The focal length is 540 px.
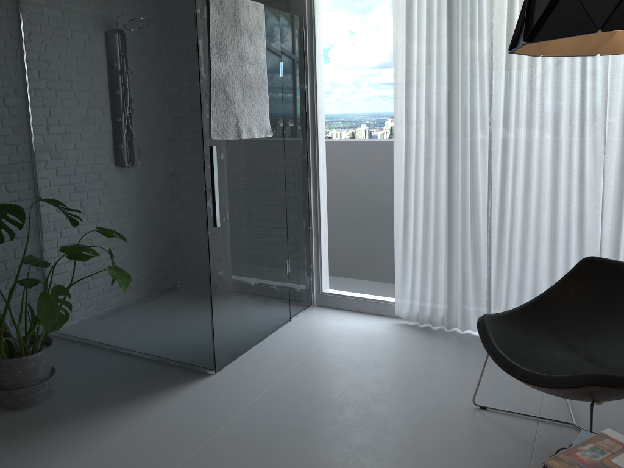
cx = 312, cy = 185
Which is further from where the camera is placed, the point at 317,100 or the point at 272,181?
the point at 317,100

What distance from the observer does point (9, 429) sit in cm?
252

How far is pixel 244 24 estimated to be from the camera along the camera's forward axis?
3121 mm

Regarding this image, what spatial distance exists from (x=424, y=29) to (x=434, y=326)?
192cm

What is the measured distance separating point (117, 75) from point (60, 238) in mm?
1172

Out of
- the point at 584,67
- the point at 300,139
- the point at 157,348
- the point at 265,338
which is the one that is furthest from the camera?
the point at 300,139

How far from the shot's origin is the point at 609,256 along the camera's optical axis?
10.0 ft

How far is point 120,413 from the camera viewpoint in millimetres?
2634

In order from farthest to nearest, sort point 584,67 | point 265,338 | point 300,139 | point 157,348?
1. point 300,139
2. point 265,338
3. point 157,348
4. point 584,67

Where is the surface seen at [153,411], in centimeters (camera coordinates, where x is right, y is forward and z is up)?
(-78, 264, -111)

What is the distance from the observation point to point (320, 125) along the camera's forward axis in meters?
3.90

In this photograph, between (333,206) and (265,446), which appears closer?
(265,446)

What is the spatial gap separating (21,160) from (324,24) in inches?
86.8

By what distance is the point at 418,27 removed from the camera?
3.35 m

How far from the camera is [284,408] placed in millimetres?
2635

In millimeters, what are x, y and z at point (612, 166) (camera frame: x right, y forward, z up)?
(1673, 2995, 107)

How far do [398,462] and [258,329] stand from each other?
1.39 meters

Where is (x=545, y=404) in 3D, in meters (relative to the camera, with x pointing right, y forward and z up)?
(1.13, 2.60, -1.06)

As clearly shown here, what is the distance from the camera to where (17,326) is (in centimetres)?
265

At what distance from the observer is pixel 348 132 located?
12.5ft

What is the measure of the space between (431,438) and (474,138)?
174 cm

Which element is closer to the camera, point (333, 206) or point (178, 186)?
point (178, 186)

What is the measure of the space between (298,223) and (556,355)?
74.0 inches
